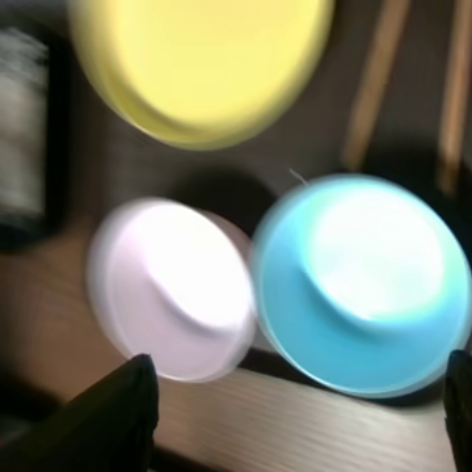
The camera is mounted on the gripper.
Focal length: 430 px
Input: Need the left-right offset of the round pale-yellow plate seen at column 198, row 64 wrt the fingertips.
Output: 66 mm to the left
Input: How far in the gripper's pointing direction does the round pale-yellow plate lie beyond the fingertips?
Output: 243 mm
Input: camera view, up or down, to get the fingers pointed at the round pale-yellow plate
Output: Up
